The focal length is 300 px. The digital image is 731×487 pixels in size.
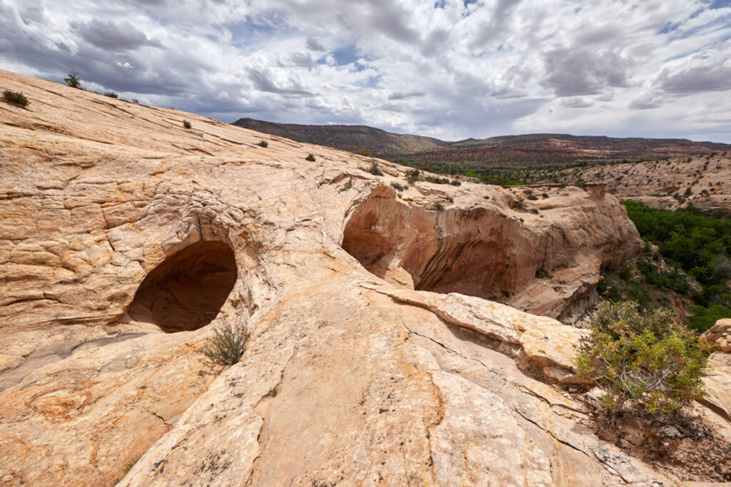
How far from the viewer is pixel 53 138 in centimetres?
848

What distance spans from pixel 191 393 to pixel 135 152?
845 centimetres

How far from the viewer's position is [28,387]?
5.32 m

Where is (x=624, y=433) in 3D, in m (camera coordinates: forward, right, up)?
(2.98, 2.60, -1.91)

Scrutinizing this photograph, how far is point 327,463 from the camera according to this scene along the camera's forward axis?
3117 mm

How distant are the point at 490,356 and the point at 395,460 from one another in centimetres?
212

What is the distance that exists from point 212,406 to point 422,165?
188 ft

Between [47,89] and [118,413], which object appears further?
[47,89]

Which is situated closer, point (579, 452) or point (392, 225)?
point (579, 452)

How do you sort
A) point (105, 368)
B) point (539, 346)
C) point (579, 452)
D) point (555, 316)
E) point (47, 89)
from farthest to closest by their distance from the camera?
1. point (555, 316)
2. point (47, 89)
3. point (105, 368)
4. point (539, 346)
5. point (579, 452)

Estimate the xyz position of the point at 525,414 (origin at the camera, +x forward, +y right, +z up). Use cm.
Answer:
(332, 179, -192)

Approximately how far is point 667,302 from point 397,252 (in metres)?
23.8

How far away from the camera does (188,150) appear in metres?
12.2

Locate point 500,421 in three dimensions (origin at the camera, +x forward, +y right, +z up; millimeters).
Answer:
(3189, 1456, -1913)

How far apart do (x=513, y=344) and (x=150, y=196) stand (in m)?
10.1

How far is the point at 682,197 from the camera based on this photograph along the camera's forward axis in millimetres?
45156

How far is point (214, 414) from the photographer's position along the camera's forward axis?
3.92 meters

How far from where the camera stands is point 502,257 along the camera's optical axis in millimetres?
19203

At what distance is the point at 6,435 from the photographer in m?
4.59

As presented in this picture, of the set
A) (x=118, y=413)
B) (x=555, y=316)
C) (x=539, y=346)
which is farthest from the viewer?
(x=555, y=316)

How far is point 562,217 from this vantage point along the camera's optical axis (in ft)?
69.7

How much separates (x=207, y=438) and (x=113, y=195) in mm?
8109
